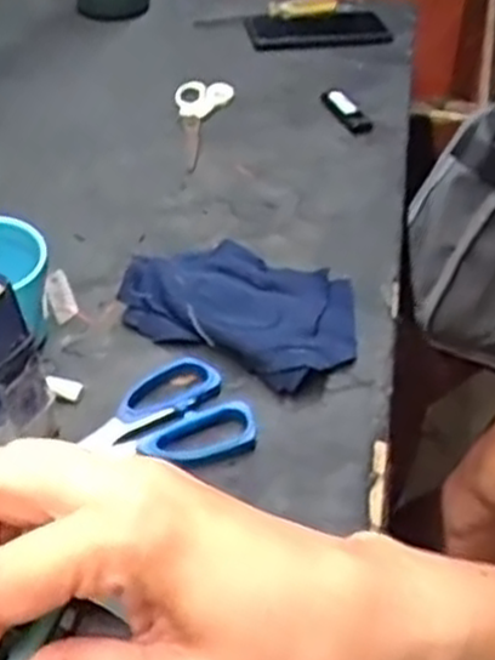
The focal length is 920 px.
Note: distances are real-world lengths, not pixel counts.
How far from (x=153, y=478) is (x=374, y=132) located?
72.4cm

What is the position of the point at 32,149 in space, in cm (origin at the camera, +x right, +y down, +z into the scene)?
(-20.4, -17.1, 84.8)

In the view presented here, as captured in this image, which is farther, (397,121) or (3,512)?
(397,121)

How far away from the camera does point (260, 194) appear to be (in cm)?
80.7

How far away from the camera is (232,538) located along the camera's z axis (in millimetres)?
231

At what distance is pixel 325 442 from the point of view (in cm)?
59.9

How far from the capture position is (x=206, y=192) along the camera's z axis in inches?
31.78

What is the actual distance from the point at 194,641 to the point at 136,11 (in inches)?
39.35

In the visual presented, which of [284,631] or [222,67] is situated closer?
[284,631]

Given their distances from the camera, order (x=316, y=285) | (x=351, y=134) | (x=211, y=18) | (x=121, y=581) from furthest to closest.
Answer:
(x=211, y=18), (x=351, y=134), (x=316, y=285), (x=121, y=581)

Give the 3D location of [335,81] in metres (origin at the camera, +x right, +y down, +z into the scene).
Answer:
(0.094, -0.265, 0.969)

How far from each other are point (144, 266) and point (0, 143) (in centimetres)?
25.4

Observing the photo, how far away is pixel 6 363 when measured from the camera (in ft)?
1.766

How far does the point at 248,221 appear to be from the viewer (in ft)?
2.585

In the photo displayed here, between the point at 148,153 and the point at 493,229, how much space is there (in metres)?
0.324

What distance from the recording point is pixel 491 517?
934 mm

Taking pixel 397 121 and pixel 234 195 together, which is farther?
pixel 397 121

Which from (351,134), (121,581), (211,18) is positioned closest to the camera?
(121,581)

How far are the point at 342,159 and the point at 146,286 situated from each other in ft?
0.917

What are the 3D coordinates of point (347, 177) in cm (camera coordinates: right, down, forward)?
(9.0, -13.7, 82.3)

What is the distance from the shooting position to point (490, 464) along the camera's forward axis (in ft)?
2.994

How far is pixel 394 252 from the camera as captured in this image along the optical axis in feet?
2.461

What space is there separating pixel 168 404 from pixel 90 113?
392 millimetres
